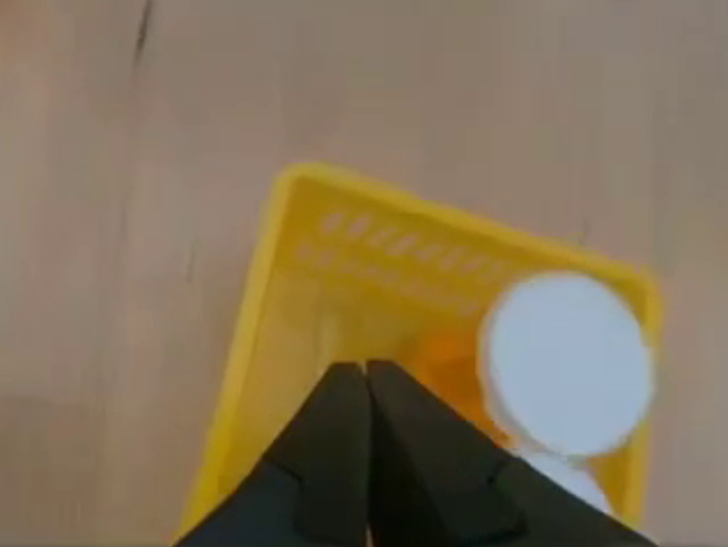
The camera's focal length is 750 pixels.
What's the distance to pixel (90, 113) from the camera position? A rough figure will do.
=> 9 inches
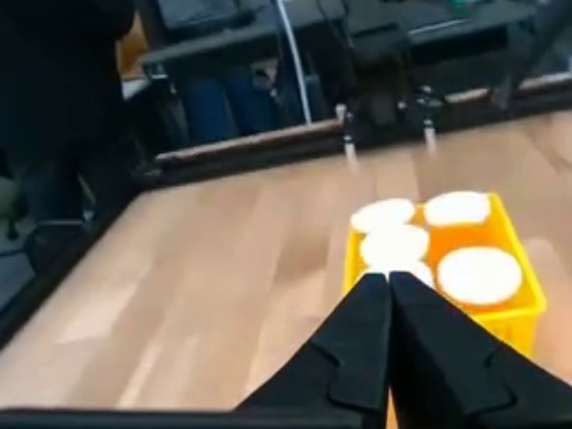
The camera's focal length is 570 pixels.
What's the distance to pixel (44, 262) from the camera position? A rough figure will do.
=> 25 inches
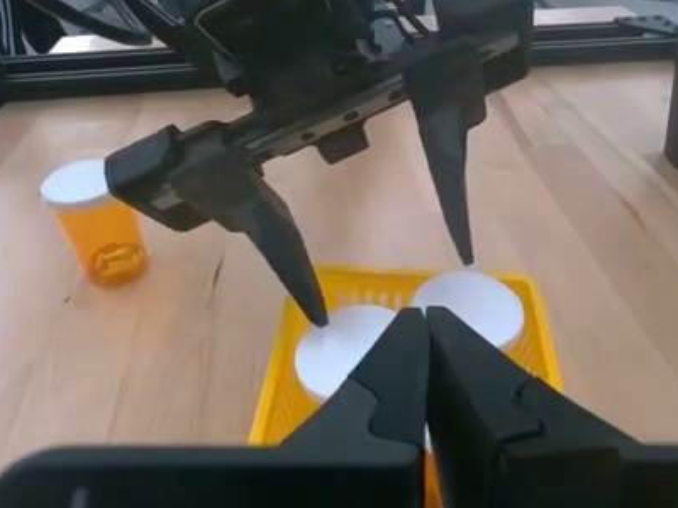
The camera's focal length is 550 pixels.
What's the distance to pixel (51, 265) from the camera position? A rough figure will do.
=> 14 inches
